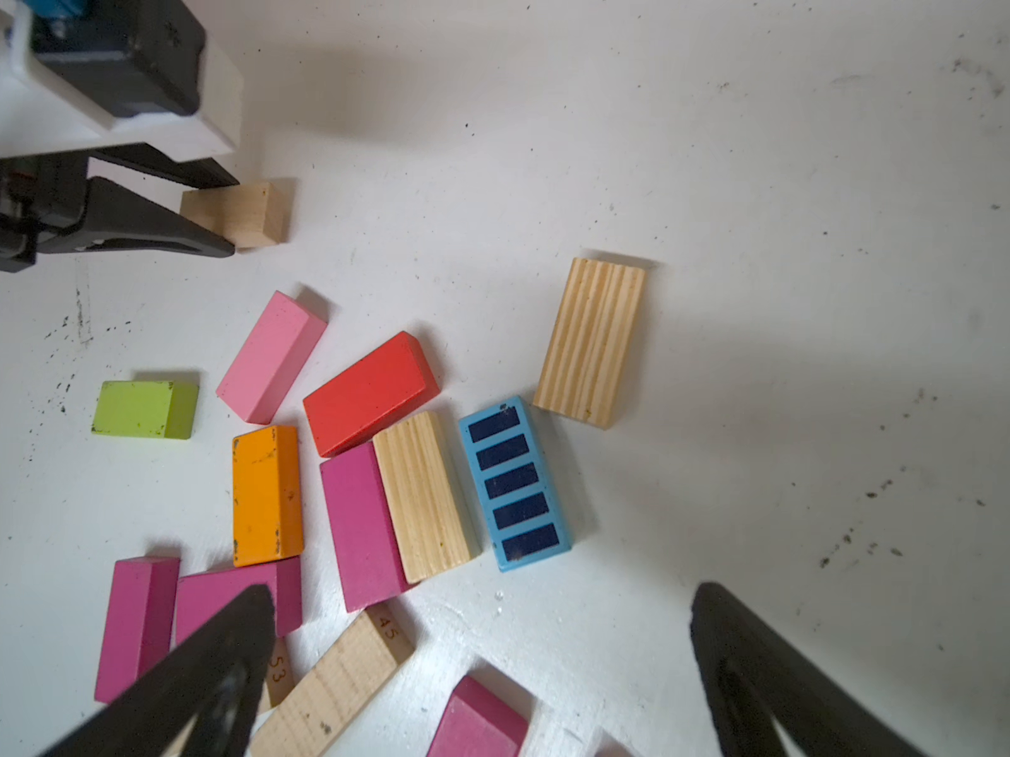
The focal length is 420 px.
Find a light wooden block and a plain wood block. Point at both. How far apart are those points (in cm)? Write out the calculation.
Light wooden block: pixel (334, 692), depth ≈ 17.2 cm
Plain wood block: pixel (595, 322), depth ≈ 17.0 cm
Difference in the image plane ≈ 17.5 cm
Depth difference = 17.2 - 17.0 = 0.2 cm
Total distance = sqrt(difference in the image plane^2 + depth difference^2) = sqrt(17.5^2 + 0.2^2) = 17.5 cm
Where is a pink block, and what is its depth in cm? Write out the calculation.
Location: (284, 337)
Edge pixels: (238, 415), (302, 307)
Span in the image = sqrt((302 - 238)^2 + (415 - 307)^2) = 126 px
Real span ≈ 6.1 cm
Distance from the camera = focal length * real span / span in the image = 420 * 6.1 / 126 = 20.3 cm
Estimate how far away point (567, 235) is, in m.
0.20
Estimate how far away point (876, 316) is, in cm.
15.2
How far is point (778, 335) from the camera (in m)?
0.16
